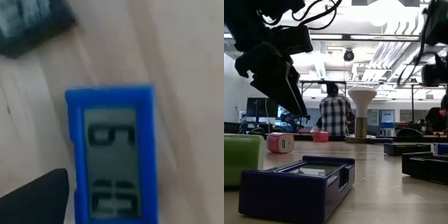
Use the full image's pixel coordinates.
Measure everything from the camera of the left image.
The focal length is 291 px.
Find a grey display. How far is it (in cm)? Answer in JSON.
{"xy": [112, 164], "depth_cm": 11.8}
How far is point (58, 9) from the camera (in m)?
0.117
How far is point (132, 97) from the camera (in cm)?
11.5
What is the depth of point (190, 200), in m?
0.132
